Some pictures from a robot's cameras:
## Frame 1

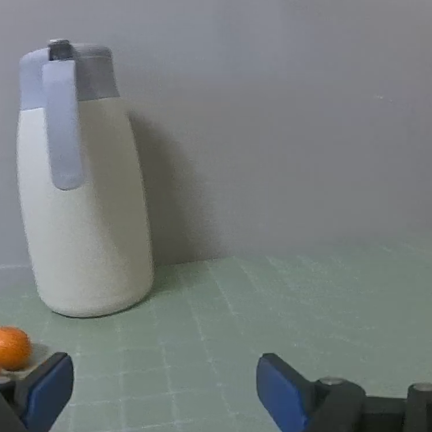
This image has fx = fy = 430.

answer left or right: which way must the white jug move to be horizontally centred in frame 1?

Right.

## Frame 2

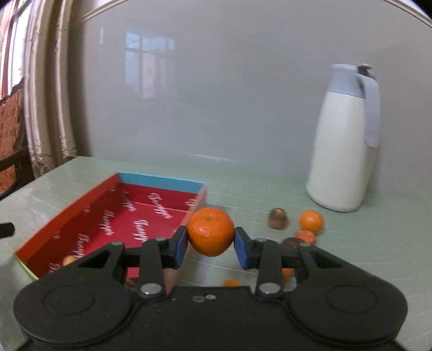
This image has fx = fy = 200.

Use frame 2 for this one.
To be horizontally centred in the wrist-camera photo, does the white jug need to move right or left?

Left.

